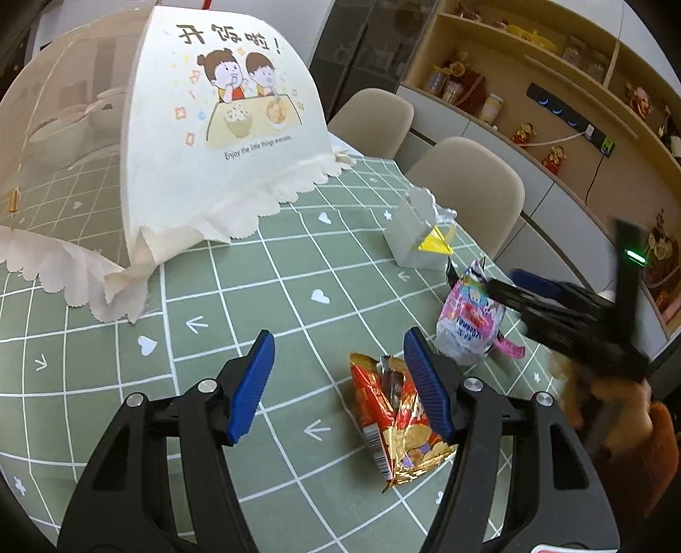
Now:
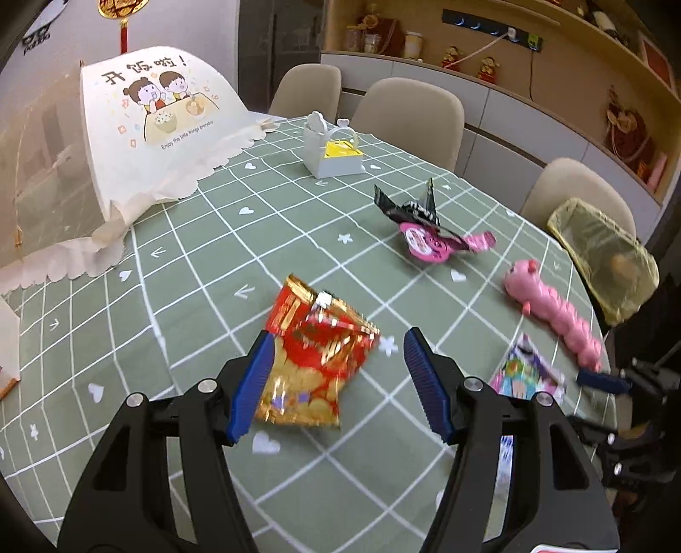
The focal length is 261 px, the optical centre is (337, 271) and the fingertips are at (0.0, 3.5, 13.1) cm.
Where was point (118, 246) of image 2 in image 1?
[140, 291]
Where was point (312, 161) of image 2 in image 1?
[401, 244]
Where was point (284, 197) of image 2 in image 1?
[364, 287]
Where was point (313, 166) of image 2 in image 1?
[400, 250]
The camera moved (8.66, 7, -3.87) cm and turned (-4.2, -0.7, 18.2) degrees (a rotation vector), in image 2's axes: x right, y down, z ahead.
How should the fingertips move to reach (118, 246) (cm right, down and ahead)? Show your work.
Same point in image 1: (140, 291)
Lens distortion: too large to triangulate
Depth by eye ≈ 18.9 cm
Right of the camera ≈ -21.7 cm
Down from the camera ≈ -2.5 cm
From the fingertips = (right, down, depth) - fingertips = (-21.7, -2.5, 18.9) - (0.0, 3.5, 13.1) = (-21.7, -6.0, 5.8) cm
Is that point where the fingertips would close? no
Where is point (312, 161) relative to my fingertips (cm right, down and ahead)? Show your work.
Same point in image 1: (401, 244)
Lens distortion: small
With the camera's turn undone = (401, 244) rotated by (4.2, 0.7, -18.2) degrees = (390, 205)
Disparity in x = 390 - 312 = 78 px
Pixels from centre = 390 - 337 = 53 px
Depth = (focal length · move right - pixels from centre · move ahead) / disparity = (261 · 8.66 - 53 · (-3.87)) / 78 = (2260.26 - (-205.11)) / 78 = 2465.37 / 78 = 31.6 cm
Right of the camera ≈ -3.3 cm
Down from the camera ≈ -14.3 cm
From the fingertips = (right, down, depth) - fingertips = (-3.3, -14.3, 31.6) - (0.0, 3.5, 13.1) = (-3.3, -17.8, 18.5) cm
Is that point where the fingertips would close? no
